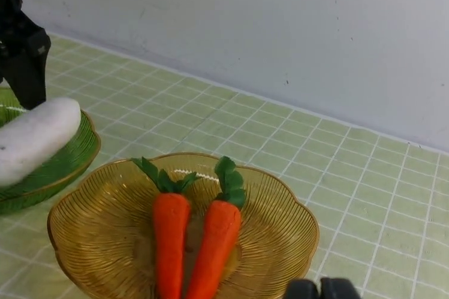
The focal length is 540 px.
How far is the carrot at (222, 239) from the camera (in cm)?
54.0
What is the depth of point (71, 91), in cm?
79.6
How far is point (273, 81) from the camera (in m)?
0.894
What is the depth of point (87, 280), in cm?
46.9
